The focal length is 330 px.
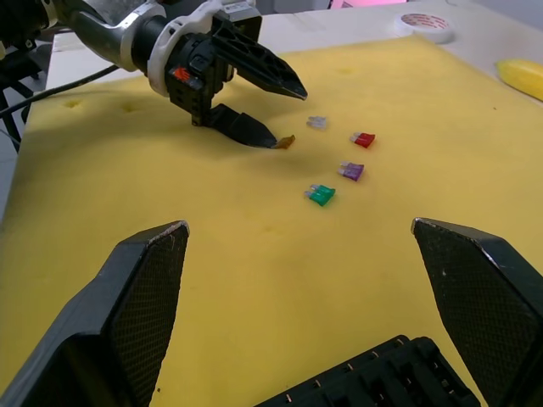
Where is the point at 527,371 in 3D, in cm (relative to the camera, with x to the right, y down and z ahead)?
(4.7, 3.1, 6.0)

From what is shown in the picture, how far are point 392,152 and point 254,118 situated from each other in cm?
13.5

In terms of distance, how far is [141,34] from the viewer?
0.870ft

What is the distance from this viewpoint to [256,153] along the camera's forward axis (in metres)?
0.288

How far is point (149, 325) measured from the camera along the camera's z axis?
72 mm

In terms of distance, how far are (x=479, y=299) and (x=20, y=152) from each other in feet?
1.124

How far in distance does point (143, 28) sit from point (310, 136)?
16.5cm

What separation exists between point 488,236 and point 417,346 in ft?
0.301

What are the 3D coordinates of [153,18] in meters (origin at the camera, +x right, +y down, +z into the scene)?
(-0.094, -0.148, 0.268)

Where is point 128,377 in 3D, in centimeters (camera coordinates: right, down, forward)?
(-2.6, 3.3, 6.2)

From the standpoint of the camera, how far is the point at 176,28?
0.252 metres

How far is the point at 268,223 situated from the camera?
0.233m

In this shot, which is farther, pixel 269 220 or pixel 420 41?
pixel 420 41

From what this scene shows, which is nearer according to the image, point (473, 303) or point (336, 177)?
point (473, 303)

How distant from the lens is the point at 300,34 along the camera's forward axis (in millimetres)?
540

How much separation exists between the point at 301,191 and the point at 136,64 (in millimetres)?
176

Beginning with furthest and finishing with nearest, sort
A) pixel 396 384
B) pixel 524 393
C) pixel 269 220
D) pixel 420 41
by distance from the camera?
pixel 420 41
pixel 269 220
pixel 396 384
pixel 524 393

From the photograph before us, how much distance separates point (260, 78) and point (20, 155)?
215 mm

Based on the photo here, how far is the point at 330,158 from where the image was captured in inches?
11.49

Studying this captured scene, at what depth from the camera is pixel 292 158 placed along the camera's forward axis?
11.29 inches

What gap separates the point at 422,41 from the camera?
504mm

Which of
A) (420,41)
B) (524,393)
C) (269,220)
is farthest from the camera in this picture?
(420,41)

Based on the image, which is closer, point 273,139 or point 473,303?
point 473,303
